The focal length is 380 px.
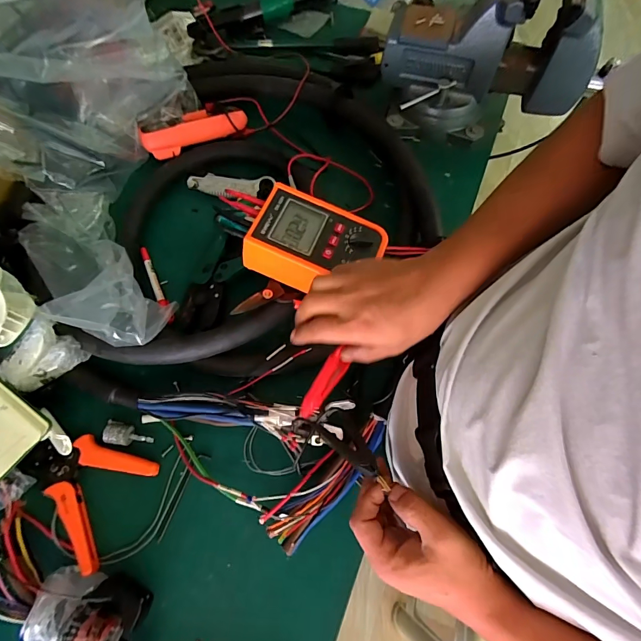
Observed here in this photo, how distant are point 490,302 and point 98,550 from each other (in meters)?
0.49

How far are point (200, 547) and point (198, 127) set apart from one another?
0.60 m

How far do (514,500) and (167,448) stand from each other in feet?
1.30

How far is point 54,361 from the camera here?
0.45 metres

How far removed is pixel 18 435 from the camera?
1.346 feet

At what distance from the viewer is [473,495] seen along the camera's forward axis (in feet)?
0.89

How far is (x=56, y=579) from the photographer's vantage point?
0.40m

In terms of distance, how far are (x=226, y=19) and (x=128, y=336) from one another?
0.66m

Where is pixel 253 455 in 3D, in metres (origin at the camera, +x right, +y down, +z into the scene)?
(-0.085, 0.170, 0.463)

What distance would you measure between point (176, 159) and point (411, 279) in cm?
47.7

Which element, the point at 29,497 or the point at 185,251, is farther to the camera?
the point at 185,251

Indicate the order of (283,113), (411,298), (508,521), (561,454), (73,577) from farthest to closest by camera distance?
(283,113) → (73,577) → (411,298) → (508,521) → (561,454)

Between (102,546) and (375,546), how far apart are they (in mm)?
334

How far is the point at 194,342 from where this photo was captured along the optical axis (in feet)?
1.50

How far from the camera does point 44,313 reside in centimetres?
40.9

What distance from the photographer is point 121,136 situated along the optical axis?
58.4 centimetres

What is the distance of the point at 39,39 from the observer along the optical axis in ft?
1.28

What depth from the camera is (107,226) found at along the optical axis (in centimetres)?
58.5

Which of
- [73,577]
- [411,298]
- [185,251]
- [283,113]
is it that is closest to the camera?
[411,298]

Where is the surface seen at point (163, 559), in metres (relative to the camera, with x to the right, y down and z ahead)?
(-0.181, 0.275, 0.421)

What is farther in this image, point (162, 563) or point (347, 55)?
point (347, 55)

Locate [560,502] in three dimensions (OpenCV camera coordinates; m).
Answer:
(0.136, 0.104, 0.213)

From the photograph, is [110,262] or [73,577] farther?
[110,262]
